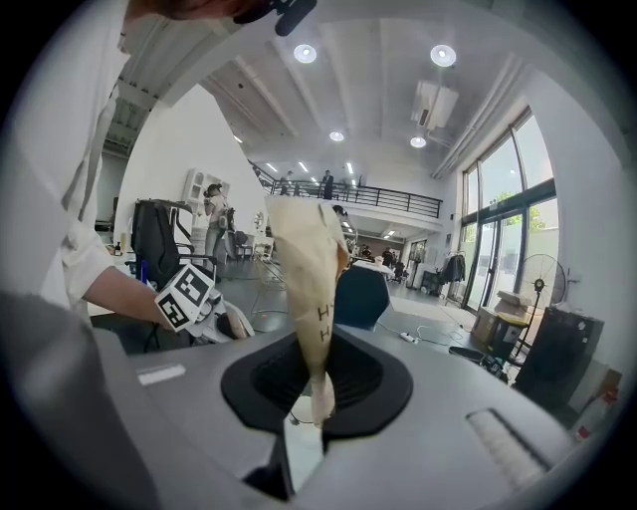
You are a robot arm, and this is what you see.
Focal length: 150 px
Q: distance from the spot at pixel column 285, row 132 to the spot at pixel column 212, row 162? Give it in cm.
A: 485 centimeters
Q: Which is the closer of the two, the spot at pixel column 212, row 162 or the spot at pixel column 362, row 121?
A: The spot at pixel column 212, row 162
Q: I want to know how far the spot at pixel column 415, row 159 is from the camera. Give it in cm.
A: 503 centimeters
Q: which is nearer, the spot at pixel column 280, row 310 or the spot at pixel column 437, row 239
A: The spot at pixel column 280, row 310
